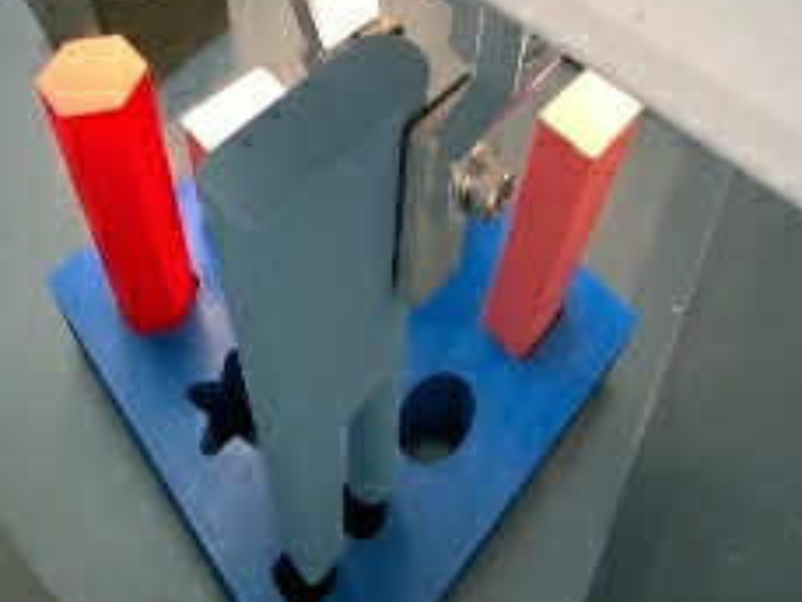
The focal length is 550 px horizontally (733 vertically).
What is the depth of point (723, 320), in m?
0.315
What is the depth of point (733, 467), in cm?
23.7
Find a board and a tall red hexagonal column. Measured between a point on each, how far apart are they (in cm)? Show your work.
Board: at (443, 544), depth ≈ 23.8 cm
Tall red hexagonal column: at (124, 187), depth ≈ 22.3 cm
Gap across the image ≈ 17.4 cm
Depth gap = 23.8 - 22.3 = 1.5 cm
Straight-line distance = √(gap across the image² + depth gap²) = √(17.4² + 1.5²) = 17.5 cm
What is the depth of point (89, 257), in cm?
29.8
